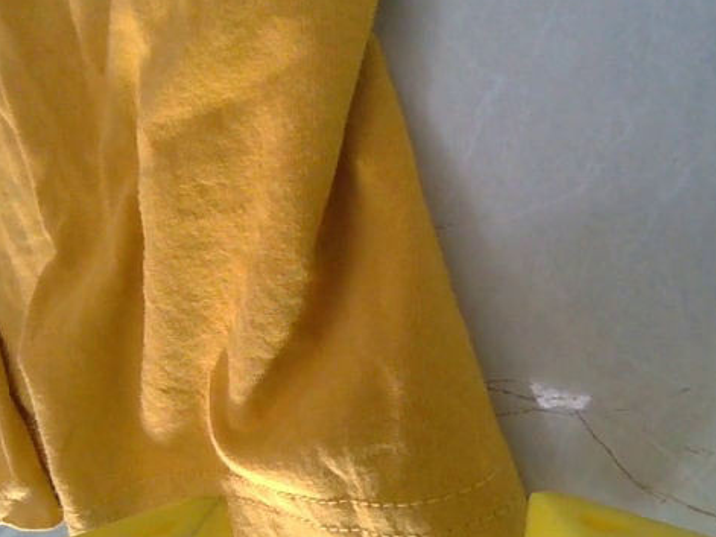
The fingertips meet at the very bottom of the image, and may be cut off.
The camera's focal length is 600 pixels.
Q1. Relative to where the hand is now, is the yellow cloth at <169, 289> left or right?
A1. left

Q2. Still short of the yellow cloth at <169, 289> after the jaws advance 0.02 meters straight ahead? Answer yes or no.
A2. yes

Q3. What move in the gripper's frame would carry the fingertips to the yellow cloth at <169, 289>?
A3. left: 0.042 meters, up: 0.020 meters, forward: 0.043 meters

